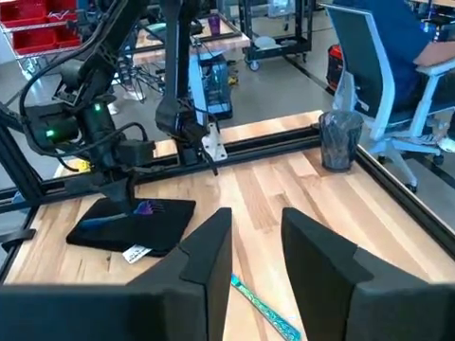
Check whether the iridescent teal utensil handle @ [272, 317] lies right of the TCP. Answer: Yes
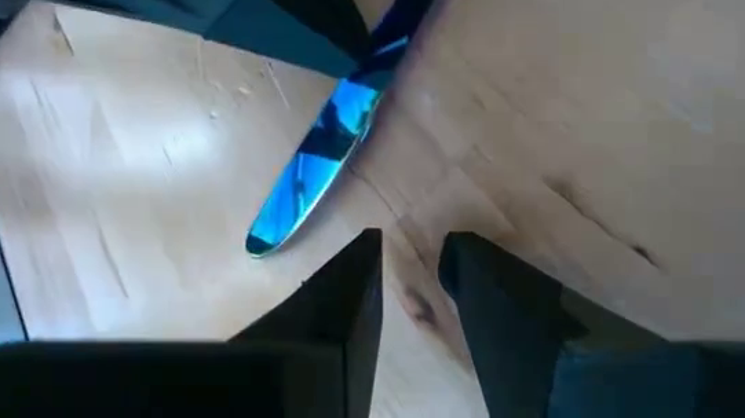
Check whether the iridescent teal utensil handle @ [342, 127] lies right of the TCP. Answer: No
